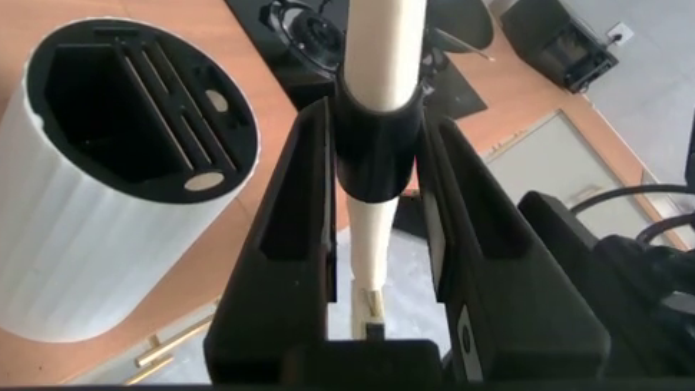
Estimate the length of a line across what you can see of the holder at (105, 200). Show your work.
Actual size ~ 21.4 cm
Edges: (46, 341), (174, 36)
Apparent size = sqrt((174 - 46)**2 + (341 - 36)**2) = 331 px
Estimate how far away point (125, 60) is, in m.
0.25
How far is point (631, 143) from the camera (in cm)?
169.3
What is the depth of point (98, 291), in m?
0.26
